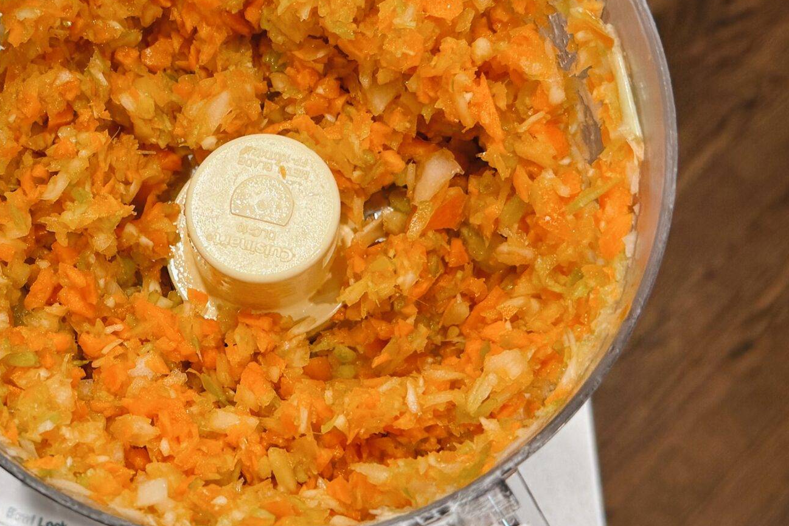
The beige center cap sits 40 cm from the camera.
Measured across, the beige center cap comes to 4 cm.
